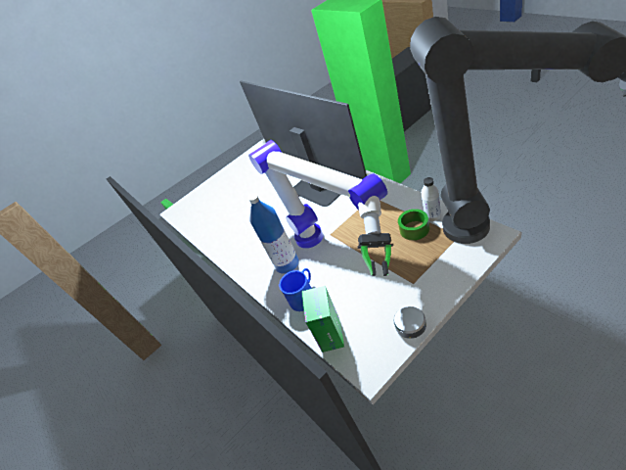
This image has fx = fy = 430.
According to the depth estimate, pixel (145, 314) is two hundred fifty-nine centimetres from the camera.
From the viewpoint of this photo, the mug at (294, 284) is one hundred thirty-five centimetres away.
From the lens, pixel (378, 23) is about two hundred ten centimetres away.
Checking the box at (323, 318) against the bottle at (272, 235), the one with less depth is the box.
